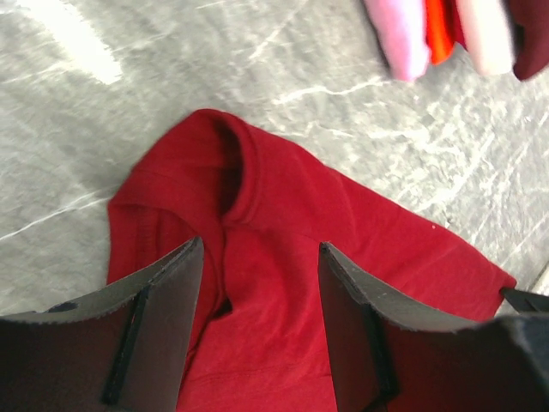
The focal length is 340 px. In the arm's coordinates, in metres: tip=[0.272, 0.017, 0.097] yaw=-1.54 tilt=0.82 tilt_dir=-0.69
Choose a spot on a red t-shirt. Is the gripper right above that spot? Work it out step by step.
Red t-shirt: at (220, 180)
Spot straight below the gripper: (192, 205)
Gap right in the picture ≈ 0.019 m
Gap up in the picture ≈ 0.014 m
Picture right, in the arm's axes = (cos(yaw), sin(yaw)) = (cos(-1.54), sin(-1.54)) = (0.031, -1.000)
Picture up, in the arm's axes = (-sin(yaw), cos(yaw)) = (1.000, 0.031)
Move = gap right × picture right + gap up × picture up = 0.019 × (0.031, -1.000) + 0.014 × (1.000, 0.031) = (0.015, -0.019) m
Goal = tip + move = (0.272, 0.017) + (0.015, -0.019) = (0.287, -0.002) m
Distance to move = √(0.015² + (-0.019)²) = 0.024 m
Lined up (within 0.02 m)? 0.024 ≥ 0.02, so no
